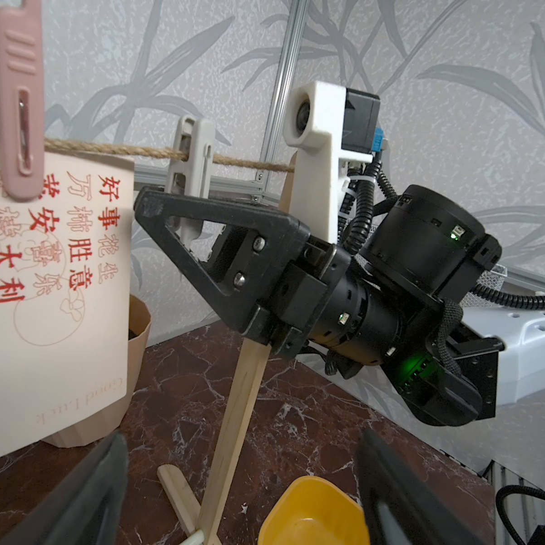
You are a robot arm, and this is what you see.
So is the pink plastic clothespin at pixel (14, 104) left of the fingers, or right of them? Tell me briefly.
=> My answer: left.
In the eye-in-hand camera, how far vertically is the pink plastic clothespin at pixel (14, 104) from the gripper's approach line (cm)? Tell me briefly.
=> Offset is 8.9 cm up.
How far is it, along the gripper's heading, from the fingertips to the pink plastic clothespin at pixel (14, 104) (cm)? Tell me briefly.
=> 6.6 cm along the approach axis.
